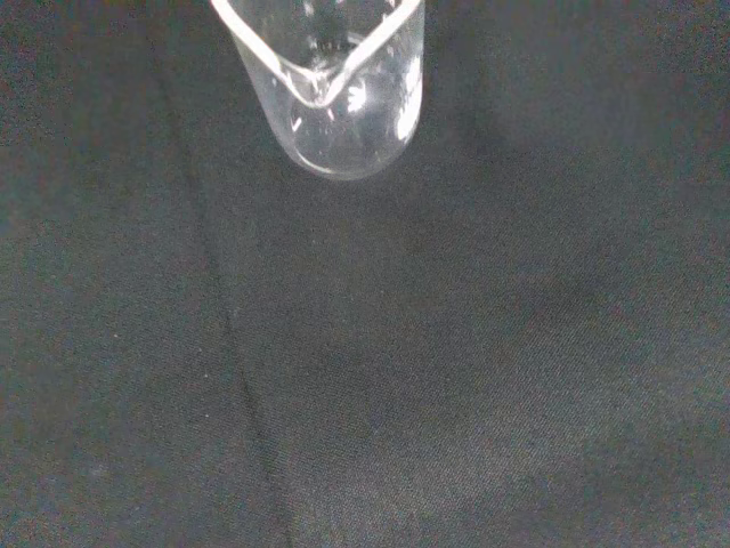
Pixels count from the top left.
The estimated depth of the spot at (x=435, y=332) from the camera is 223 millimeters.
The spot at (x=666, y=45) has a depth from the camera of 247 millimeters.
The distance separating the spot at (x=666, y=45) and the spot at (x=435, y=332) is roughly 132 millimeters.
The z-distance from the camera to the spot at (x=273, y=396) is 221 millimeters.
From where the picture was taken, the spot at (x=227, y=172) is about 243 millimeters away.
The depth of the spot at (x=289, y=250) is 234 millimeters.
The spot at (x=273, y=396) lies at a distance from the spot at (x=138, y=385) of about 44 millimeters.
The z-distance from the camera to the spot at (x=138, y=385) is 224 millimeters.
